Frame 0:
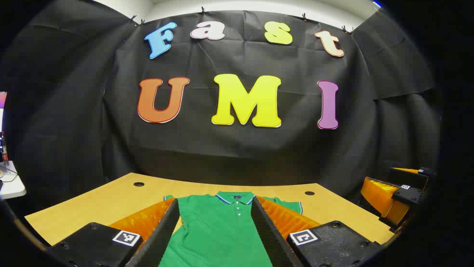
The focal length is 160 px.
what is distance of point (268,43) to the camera ~785 millimeters
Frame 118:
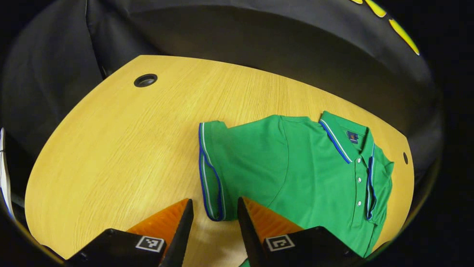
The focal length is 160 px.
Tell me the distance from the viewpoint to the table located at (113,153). ~156 millimeters
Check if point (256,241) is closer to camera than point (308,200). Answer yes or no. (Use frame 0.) Yes
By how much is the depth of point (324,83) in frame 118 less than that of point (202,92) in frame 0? 441 millimeters
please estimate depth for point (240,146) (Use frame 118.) ~199 millimeters
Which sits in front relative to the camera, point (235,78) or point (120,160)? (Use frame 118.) Point (120,160)
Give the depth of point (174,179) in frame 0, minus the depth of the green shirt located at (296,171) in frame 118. 534 millimeters
